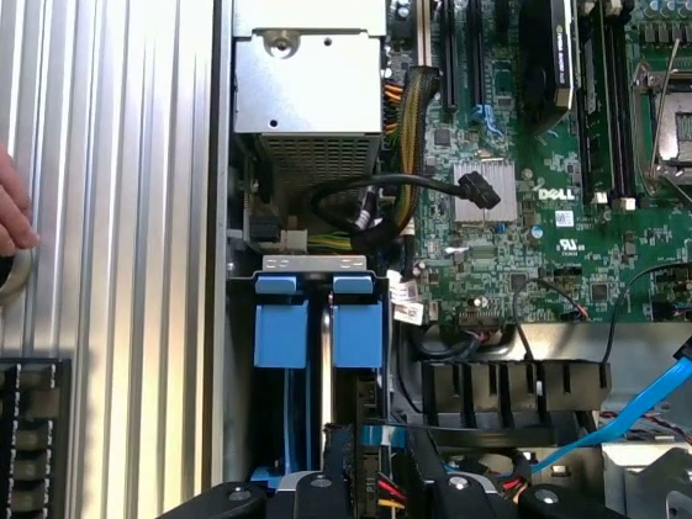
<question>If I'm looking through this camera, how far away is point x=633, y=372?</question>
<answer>Approximately 35.7 centimetres</answer>
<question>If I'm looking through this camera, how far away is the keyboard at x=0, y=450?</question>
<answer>Approximately 31.5 centimetres</answer>
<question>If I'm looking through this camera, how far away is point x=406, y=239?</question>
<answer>Approximately 29.8 centimetres</answer>
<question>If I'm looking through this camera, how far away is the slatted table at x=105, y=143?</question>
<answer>Approximately 37.8 centimetres</answer>
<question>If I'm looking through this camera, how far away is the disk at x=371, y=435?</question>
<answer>Approximately 19.5 centimetres</answer>
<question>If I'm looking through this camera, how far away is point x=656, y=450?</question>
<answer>Approximately 26.1 centimetres</answer>
